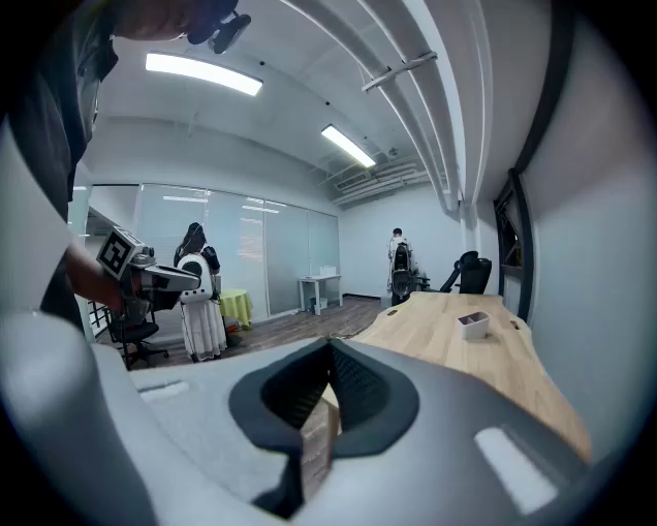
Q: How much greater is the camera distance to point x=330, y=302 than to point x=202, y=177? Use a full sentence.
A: Subtracting the depth of point x=202, y=177 from that of point x=330, y=302 gives 184cm.
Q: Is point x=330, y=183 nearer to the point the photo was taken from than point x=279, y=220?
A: No
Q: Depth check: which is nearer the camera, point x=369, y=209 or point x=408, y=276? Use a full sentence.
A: Between point x=369, y=209 and point x=408, y=276, the one closer to the camera is point x=408, y=276.
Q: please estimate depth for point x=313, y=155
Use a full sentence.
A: Point x=313, y=155 has a depth from the camera of 310cm.
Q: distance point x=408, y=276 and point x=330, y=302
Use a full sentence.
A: Going straight from point x=408, y=276 to point x=330, y=302 covers 207cm.
